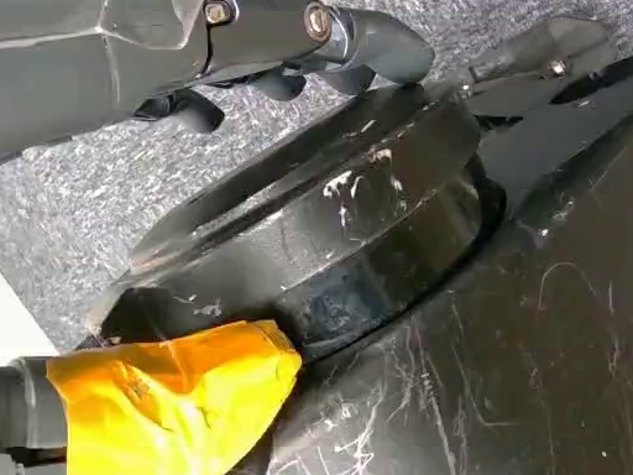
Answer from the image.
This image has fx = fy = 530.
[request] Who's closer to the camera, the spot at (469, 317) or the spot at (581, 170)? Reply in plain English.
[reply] The spot at (469, 317) is the nearer one.
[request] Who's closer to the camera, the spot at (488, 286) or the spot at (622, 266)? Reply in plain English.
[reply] The spot at (488, 286) is the nearer one.
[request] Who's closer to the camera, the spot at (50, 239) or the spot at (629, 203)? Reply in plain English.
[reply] The spot at (629, 203) is the nearer one.
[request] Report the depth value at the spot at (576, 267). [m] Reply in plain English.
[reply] 0.141 metres or so.
